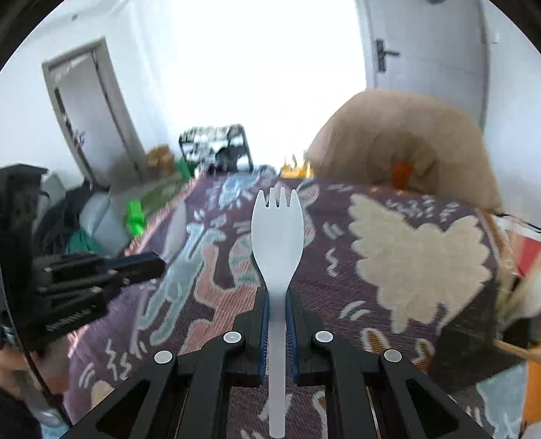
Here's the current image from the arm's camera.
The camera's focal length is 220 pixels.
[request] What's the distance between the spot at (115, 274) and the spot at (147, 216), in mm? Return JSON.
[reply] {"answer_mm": 2088}
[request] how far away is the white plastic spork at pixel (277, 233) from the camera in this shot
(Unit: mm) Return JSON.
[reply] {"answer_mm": 128}
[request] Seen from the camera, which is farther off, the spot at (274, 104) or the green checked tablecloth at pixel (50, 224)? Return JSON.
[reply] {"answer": null}
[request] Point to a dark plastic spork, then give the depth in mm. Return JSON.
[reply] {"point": null, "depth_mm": null}
